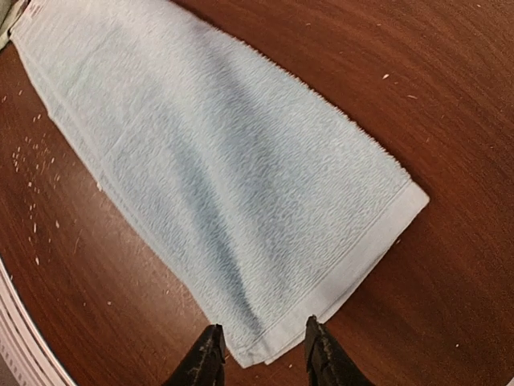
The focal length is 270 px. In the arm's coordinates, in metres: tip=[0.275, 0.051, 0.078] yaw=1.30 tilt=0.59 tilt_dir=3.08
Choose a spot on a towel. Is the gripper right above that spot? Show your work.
Towel: at (261, 195)
Going straight down, the gripper lands at: (280, 297)
Offset right in the image ≈ -0.011 m
Offset up in the image ≈ 0.065 m
Image right, in the arm's axes = (cos(yaw), sin(yaw)) = (cos(1.30), sin(1.30)) = (0.267, 0.964)
Image up, in the arm's axes = (-sin(yaw), cos(yaw)) = (-0.964, 0.267)
Move = offset right × image right + offset up × image up = -0.011 × (0.267, 0.964) + 0.065 × (-0.964, 0.267) = (-0.066, 0.007) m
Target = tip + move = (0.275, 0.051) + (-0.066, 0.007) = (0.209, 0.058) m
Length of the move = √((-0.066)² + 0.007²) = 0.066 m
Lined up (within 0.02 m)? 0.066 ≥ 0.02, so no
